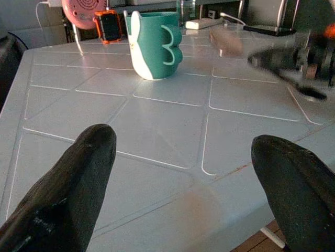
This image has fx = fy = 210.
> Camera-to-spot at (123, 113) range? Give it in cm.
Approx. 25.6 centimetres.
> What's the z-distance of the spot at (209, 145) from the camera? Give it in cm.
Approx. 19.5 centimetres.
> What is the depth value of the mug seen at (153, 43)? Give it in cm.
Approx. 29.7 centimetres.
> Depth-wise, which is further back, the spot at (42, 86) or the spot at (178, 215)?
The spot at (42, 86).
